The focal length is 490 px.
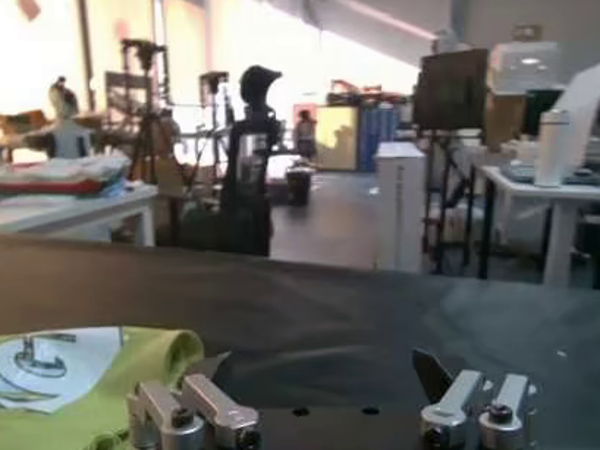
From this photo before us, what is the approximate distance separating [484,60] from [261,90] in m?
0.931

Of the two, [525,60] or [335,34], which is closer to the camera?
[525,60]

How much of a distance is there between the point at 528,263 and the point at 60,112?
3093mm

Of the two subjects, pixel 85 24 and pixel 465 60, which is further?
pixel 85 24

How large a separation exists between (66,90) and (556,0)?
6.508 m

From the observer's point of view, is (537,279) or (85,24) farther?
(85,24)

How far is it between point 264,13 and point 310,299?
707.3 centimetres

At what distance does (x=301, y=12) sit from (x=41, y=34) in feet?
11.990

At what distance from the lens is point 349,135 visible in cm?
714.8

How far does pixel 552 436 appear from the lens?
30.5 cm

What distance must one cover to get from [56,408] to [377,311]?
31.3 centimetres

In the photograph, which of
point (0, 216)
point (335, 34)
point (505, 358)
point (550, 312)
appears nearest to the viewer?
point (505, 358)

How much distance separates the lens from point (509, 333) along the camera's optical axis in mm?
451

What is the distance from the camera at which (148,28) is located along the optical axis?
578.6 centimetres

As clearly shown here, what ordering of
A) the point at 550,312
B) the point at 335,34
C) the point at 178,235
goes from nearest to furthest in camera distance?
the point at 550,312 → the point at 178,235 → the point at 335,34

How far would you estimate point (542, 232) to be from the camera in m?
3.216

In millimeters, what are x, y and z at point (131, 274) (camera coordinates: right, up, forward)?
(-213, -63, 608)

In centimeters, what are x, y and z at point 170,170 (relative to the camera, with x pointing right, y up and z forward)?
(-116.0, 48.2, 437.2)

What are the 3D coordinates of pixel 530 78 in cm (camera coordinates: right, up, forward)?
(296.1, 187.9, 626.3)

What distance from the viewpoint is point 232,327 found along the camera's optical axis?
461mm

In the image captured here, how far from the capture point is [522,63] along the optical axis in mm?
6241

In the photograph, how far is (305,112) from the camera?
7.086 metres

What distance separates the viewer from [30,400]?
0.287 meters
